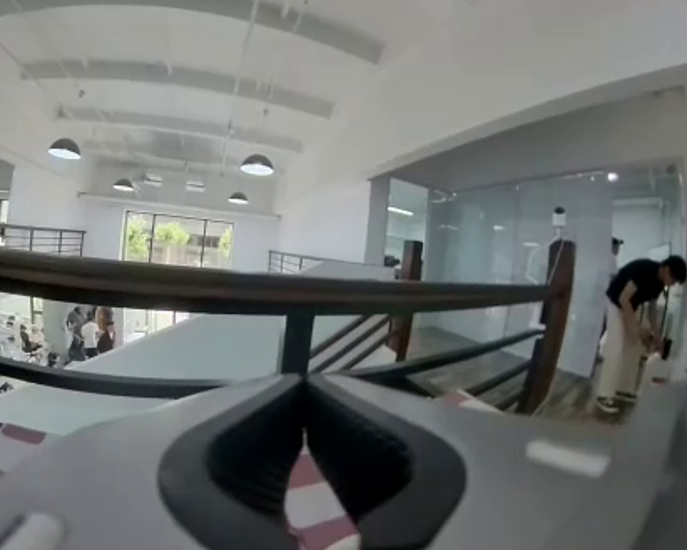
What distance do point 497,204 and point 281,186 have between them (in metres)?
4.70

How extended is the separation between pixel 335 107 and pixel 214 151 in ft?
9.35

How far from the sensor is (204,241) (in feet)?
16.96

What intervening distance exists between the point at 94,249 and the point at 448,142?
270.42 inches

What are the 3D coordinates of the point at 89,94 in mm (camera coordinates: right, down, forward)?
(-4040, -2937, 2211)

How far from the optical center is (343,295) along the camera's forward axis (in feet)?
1.73

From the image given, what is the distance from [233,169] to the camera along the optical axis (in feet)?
17.23

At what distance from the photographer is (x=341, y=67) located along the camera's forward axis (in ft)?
9.05

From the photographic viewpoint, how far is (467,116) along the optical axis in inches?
70.98

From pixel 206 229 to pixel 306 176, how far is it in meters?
2.64

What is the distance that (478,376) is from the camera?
2519mm

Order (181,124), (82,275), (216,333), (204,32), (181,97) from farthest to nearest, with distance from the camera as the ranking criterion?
(181,124) > (181,97) > (204,32) > (216,333) > (82,275)

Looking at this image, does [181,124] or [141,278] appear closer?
[141,278]

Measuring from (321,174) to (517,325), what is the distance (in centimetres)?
383.4

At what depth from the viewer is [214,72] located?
2.69m

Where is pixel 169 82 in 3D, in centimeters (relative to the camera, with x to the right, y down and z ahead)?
(-242.3, -279.4, 248.7)

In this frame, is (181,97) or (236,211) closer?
(181,97)

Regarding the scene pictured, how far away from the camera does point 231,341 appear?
1712mm

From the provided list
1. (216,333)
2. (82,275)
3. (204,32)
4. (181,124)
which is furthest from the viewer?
(181,124)

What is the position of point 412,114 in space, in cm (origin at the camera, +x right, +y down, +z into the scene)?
(76.6, -164.0, 233.8)

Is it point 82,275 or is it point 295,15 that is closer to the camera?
point 82,275

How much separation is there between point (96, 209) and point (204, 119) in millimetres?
3356

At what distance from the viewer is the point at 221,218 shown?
5306 millimetres
